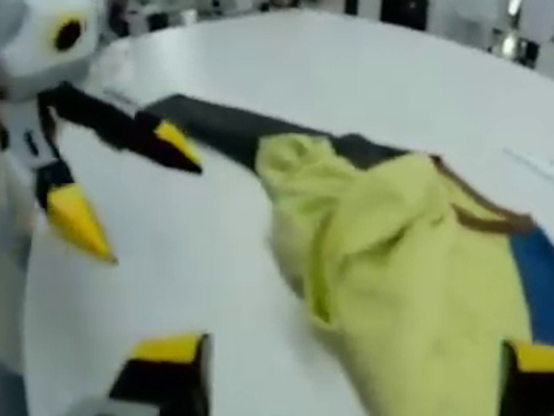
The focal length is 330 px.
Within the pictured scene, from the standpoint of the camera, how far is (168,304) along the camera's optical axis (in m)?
0.228

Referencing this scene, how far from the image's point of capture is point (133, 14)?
4.237 metres

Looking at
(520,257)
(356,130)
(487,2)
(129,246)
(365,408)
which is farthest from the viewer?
(487,2)

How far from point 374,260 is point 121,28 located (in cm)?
563.7

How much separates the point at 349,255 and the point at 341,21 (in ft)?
4.644

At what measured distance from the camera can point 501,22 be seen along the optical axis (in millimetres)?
1733

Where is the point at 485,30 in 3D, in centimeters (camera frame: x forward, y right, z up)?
(219.8, 181.5, 162.2)

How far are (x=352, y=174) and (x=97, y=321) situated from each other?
0.822 ft

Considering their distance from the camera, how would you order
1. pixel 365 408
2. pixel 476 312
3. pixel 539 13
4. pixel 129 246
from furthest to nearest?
pixel 539 13 → pixel 129 246 → pixel 476 312 → pixel 365 408

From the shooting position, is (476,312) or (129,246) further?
(129,246)

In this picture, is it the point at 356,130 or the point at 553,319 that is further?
the point at 356,130

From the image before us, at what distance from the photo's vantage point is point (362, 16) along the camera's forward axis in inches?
106.50

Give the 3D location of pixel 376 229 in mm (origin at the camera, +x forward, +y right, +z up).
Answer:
(207, 64, -14)

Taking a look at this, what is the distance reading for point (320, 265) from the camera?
0.187m

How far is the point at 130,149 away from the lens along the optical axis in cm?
23.3

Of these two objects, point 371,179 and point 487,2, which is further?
point 487,2

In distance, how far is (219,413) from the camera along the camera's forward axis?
0.537 ft

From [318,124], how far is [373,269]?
28.3 centimetres

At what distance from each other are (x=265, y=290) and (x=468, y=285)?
0.489 feet

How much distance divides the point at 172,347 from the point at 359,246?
0.448ft

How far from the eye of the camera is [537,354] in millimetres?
74

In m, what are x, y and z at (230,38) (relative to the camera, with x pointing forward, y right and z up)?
(1.003, -0.180, 0.564)

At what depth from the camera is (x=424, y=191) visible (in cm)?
22.8
